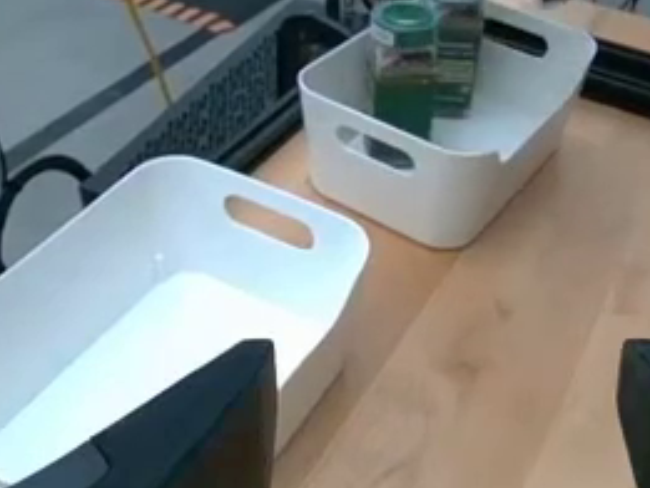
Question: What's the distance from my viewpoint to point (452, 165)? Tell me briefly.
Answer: Point (452, 165) is at a depth of 464 millimeters.

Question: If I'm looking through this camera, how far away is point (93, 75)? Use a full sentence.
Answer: From the look of it, point (93, 75) is 2259 millimeters from the camera.

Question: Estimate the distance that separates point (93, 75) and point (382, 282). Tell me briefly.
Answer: The straight-line distance between point (93, 75) and point (382, 282) is 1950 millimeters.

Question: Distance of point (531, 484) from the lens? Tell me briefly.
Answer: Looking through the camera, point (531, 484) is about 389 millimeters away.

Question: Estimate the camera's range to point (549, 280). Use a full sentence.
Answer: From the look of it, point (549, 280) is 496 millimeters from the camera.

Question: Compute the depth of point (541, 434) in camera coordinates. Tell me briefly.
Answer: Along the camera's viewing axis, point (541, 434) is 411 millimeters out.

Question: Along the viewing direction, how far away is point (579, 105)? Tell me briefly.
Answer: In camera coordinates, point (579, 105) has a depth of 649 millimeters.

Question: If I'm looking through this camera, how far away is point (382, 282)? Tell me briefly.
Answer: Point (382, 282) is at a depth of 492 millimeters.

